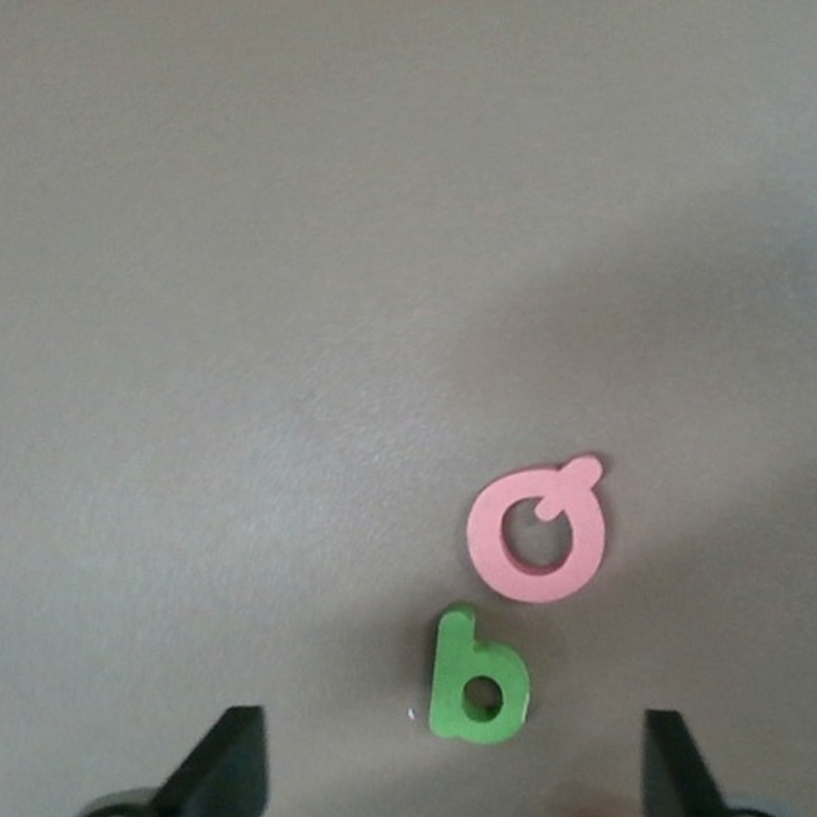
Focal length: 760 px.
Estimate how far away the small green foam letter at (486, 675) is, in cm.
18.4
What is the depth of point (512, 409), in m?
0.18
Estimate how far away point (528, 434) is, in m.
0.18
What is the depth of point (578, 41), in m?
0.17
